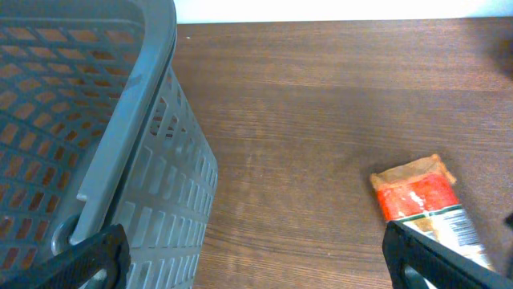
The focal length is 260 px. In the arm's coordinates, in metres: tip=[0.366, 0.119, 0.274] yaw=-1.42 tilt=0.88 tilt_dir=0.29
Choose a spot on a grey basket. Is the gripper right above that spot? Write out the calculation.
Grey basket: pixel (107, 160)
Spot straight below the gripper: (291, 252)
Gap right in the image ≈ -0.070 m
Gap up in the image ≈ 0.034 m
Image right, in the arm's axes = (cos(yaw), sin(yaw)) = (cos(-1.42), sin(-1.42)) = (0.150, -0.989)
Image up, in the arm's axes = (-sin(yaw), cos(yaw)) = (0.989, 0.150)
Move = gap right * image right + gap up * image up = -0.070 * (0.150, -0.989) + 0.034 * (0.989, 0.150) = (0.023, 0.074) m
New position = tip + move = (0.366, 0.119) + (0.023, 0.074) = (0.389, 0.193) m
Distance to move = sqrt(0.023^2 + 0.074^2) = 0.077 m
Lined up (within 0.02 m)? 0.077 >= 0.02, so no
